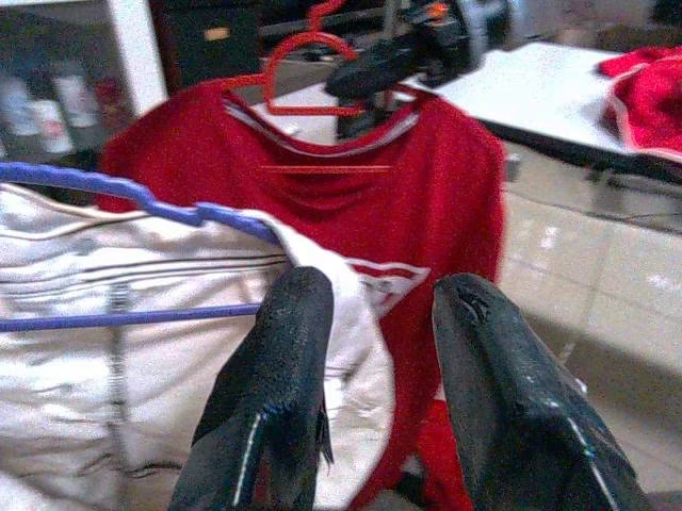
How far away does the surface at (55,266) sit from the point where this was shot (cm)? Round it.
21 cm
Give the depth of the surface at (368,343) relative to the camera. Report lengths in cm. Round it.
26 cm
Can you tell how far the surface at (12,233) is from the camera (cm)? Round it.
19 cm
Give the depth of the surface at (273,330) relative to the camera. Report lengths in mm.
73 mm
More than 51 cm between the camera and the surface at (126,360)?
Nope
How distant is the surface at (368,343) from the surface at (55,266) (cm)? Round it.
17 cm
